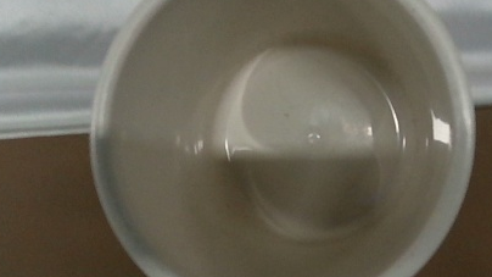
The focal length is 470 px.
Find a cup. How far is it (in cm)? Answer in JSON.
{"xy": [284, 126], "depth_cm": 19.3}
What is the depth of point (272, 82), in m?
0.20
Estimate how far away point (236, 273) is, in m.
0.15
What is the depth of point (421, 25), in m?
0.13
